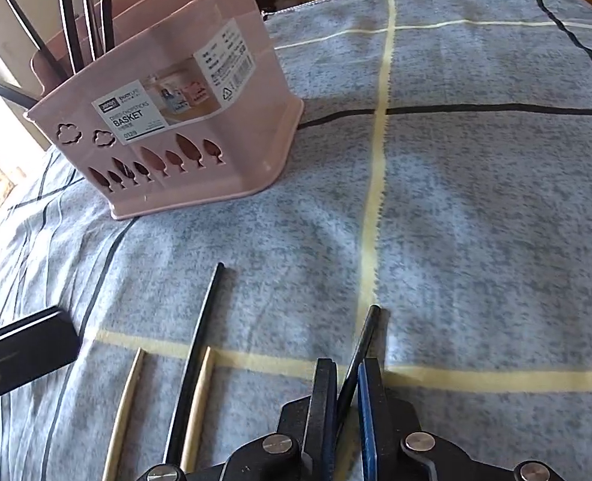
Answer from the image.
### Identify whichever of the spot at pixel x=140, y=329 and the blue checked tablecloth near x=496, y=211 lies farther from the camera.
the spot at pixel x=140, y=329

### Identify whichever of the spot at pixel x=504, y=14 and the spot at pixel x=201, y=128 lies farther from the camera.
the spot at pixel x=504, y=14

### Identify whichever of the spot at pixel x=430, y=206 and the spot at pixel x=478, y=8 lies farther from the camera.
the spot at pixel x=478, y=8

